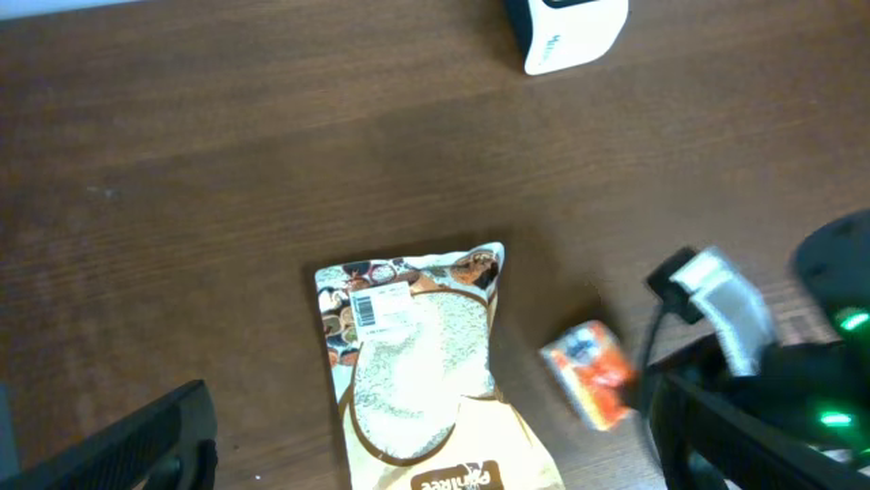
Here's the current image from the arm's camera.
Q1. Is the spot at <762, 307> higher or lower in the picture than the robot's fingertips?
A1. The spot at <762, 307> is higher in the picture.

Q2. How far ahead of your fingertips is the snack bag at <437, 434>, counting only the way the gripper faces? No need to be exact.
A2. Along where the gripper points, the separation between its tips and the snack bag at <437, 434> is 0.17 metres.

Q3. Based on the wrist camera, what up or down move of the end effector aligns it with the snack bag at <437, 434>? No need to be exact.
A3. Looking through the wrist camera, the vertical separation between the gripper's forward line and the snack bag at <437, 434> is 0.21 metres down.

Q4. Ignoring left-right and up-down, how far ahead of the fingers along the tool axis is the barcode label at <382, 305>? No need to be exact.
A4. Depth-wise, along the approach, the barcode label at <382, 305> lies in front of the fingers by 0.23 metres.

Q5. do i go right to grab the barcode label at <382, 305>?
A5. no

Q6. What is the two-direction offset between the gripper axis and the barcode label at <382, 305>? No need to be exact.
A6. The sideways and vertical offset from the gripper's axis to the barcode label at <382, 305> is 0.04 metres left and 0.13 metres down.

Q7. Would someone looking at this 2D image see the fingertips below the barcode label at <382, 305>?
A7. Yes.

